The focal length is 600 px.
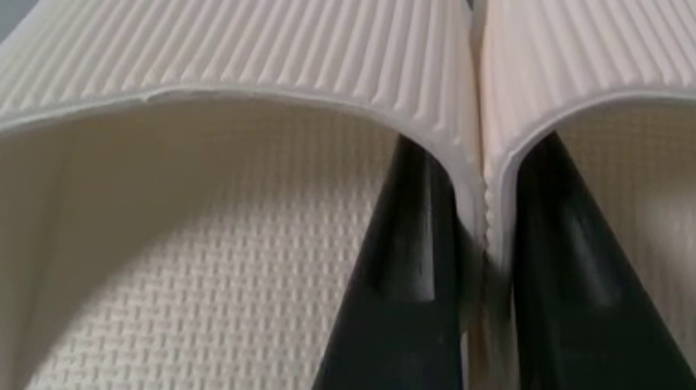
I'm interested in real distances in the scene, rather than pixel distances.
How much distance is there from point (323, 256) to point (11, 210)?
7.8 cm

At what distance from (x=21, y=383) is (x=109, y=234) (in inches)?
1.61

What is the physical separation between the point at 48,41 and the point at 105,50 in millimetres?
18

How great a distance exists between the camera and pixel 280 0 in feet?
0.48

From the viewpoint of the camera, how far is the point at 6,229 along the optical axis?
6.42 inches

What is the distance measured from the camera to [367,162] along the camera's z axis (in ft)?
0.60

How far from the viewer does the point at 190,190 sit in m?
0.18

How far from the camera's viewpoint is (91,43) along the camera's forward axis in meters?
0.14

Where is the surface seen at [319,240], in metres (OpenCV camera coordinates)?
(-0.007, 0.012, 0.172)

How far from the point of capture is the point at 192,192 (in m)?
0.18

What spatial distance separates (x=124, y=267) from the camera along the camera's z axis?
0.17m

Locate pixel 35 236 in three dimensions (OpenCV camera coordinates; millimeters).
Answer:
(-81, 10, 173)

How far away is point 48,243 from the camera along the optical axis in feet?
0.58

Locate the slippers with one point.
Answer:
[308,78]

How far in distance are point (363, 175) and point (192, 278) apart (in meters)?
0.06
